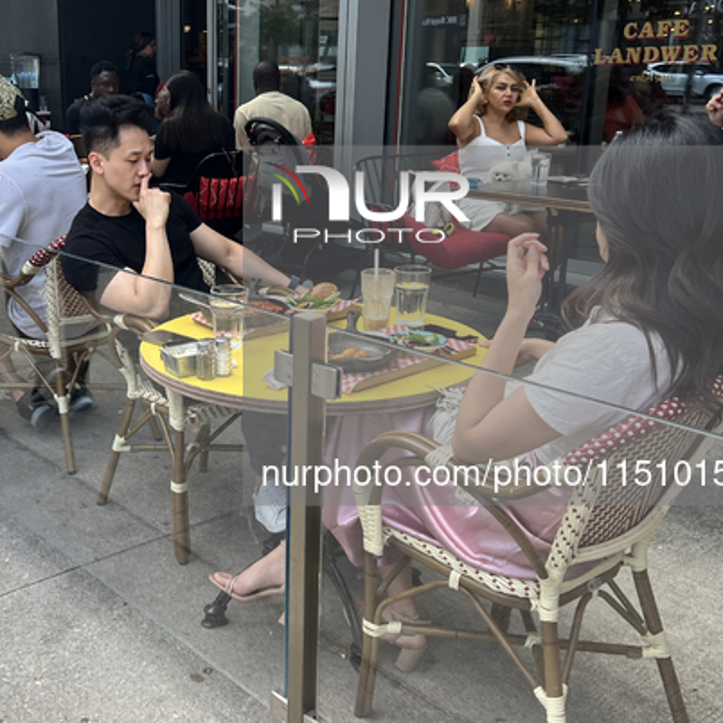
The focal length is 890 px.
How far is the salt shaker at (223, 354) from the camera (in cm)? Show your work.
Endpoints: (222, 337), (224, 377)
True span ≈ 9.2 cm
Span in pixels = √((224 - 222)² + (377 - 337)²) = 40 px
Distance = focal length · true span / span in pixels = 890 · 9.2 / 40 = 204.7 cm
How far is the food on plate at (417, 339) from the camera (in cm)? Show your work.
Endpoints: (389, 337), (446, 339)
True span ≈ 16.1 cm
Span in pixels = √((446 - 389)² + (339 - 337)²) = 57 px
Distance = focal length · true span / span in pixels = 890 · 16.1 / 57 = 251.4 cm
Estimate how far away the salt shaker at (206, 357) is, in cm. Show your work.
Endpoints: (206, 339), (206, 380)
True span ≈ 9.8 cm
Span in pixels = 380 - 339 = 41 px
Distance = focal length · true span / span in pixels = 890 · 9.8 / 41 = 212.7 cm
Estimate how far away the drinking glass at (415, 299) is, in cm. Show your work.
Endpoints: (413, 264), (413, 327)
True span ≈ 19.5 cm
Span in pixels = 327 - 264 = 63 px
Distance = focal length · true span / span in pixels = 890 · 19.5 / 63 = 275.5 cm
